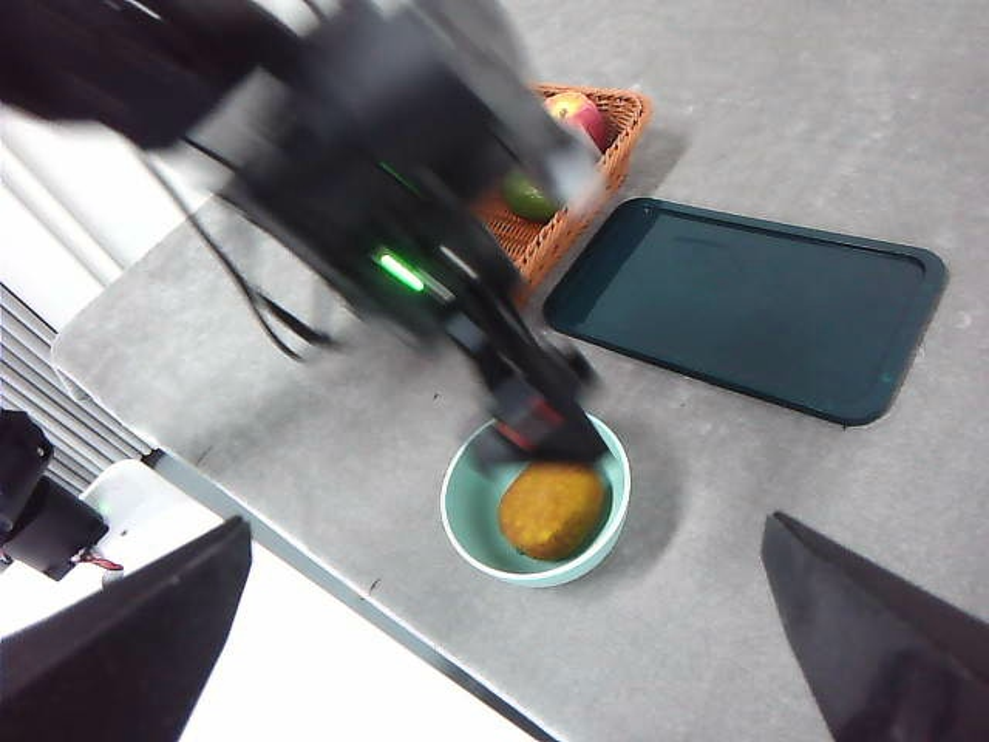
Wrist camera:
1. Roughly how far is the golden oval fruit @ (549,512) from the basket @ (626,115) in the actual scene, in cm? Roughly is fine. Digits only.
39
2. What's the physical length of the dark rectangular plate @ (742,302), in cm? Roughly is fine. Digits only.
27
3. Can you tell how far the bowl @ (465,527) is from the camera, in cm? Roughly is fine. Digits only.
44
